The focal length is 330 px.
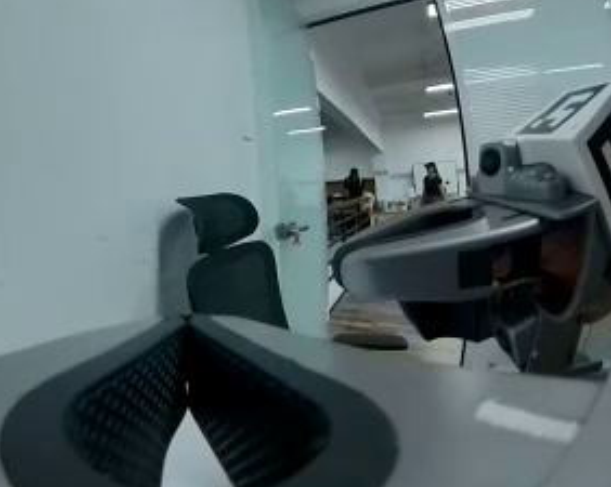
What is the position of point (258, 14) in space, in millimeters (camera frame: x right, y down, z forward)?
(-170, -1146, 1388)

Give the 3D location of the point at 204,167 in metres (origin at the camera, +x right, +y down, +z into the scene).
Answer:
(-0.321, -0.243, 1.012)

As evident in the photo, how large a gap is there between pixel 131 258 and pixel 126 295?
94 millimetres

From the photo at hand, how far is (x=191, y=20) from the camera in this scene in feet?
2.972

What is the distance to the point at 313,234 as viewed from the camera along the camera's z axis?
1.986m

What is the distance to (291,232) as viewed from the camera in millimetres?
1441

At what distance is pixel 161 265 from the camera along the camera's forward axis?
85.3 cm

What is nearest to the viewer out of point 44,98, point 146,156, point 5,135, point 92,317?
point 5,135

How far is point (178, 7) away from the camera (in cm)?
83.5

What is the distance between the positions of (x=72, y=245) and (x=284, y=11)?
183.2 cm

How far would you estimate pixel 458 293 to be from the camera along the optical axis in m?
0.169

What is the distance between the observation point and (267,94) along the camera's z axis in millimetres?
1448

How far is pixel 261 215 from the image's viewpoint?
138.5cm

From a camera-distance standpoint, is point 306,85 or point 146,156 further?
point 306,85

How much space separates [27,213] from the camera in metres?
0.467

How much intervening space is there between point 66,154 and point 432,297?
2.255 ft

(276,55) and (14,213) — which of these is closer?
(14,213)

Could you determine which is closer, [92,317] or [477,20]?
[92,317]

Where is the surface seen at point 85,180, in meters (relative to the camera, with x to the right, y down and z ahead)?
(-0.470, -0.121, 0.590)

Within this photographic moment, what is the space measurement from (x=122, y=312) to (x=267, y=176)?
90.7cm

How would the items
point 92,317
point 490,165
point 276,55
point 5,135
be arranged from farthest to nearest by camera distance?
point 276,55 → point 92,317 → point 5,135 → point 490,165

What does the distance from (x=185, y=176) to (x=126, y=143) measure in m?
0.243

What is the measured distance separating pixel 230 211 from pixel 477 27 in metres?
1.883
